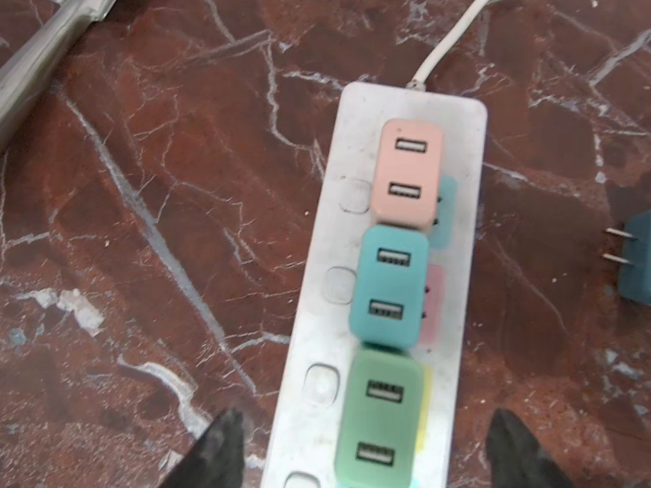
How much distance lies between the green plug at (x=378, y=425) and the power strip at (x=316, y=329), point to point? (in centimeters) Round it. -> Somewhere around 6cm.
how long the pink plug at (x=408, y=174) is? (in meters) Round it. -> around 0.04m
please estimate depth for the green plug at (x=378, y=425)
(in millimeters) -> I'd estimate 142mm.
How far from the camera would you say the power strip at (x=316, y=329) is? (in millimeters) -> It's 195mm away.
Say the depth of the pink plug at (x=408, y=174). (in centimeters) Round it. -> 16cm from the camera.
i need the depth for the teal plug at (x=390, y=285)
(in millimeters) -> Close to 154mm.
